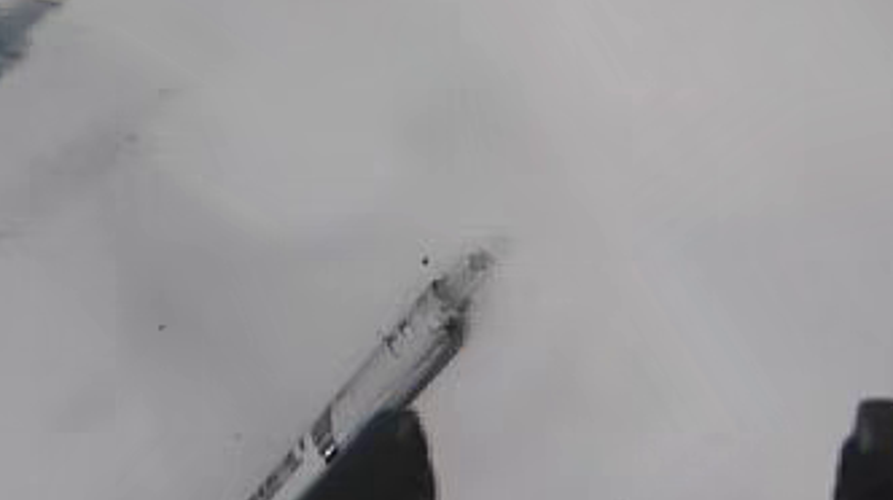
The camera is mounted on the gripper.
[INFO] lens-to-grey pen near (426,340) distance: 321 mm
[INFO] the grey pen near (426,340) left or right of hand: left
